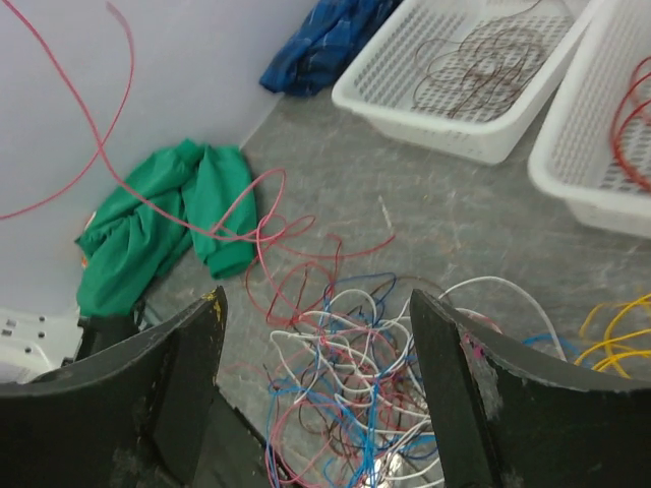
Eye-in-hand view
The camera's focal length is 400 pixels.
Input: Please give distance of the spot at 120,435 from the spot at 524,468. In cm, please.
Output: about 7.1 cm
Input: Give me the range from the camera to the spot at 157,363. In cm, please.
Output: about 8.6 cm
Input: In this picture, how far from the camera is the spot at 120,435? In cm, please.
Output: about 7.0 cm
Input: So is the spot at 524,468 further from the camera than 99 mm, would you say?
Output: no
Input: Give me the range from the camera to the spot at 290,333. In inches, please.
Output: about 19.8 in
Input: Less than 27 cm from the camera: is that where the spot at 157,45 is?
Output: no
